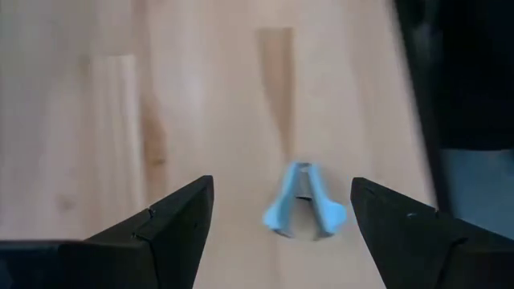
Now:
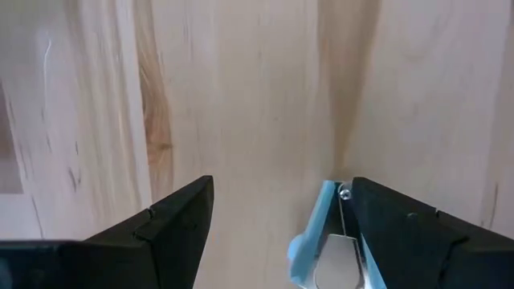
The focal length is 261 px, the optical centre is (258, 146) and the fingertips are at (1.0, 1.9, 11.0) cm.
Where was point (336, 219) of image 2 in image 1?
[298, 187]
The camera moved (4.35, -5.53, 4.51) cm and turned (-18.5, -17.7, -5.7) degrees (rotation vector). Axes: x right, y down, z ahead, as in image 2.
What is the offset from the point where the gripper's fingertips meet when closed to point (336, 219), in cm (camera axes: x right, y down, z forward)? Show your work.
Match in image 1: (298, 187)
Lens distortion: small
Without the rotation = (298, 187) rotated by (18.5, 17.7, 5.7) degrees = (388, 110)
Parallax in y = 110 - 219 = -109 px
Pixels from centre = 110 - 146 = -36 px
Depth = (focal length × move down - pixels from centre × move ahead) / parallax = (261 × (-5.53) - (-36) × 4.51) / (-109) = (-1443.33 - (-162.36)) / (-109) = -1280.97 / (-109) = 11.8 cm
Right of the camera = (x - centre x) × depth / focal length = (336 - 258) × 11.8 / 261 = 3.5 cm
Down from the camera = (y - centre y) × depth / focal length = (219 - 146) × 11.8 / 261 = 3.3 cm
From the fingertips = (right, down, depth) - fingertips = (3.5, 3.3, 11.8) - (1.0, 1.9, 11.0) = (2.5, 1.4, 0.8) cm
Would the fingertips close on that exact spot? maybe
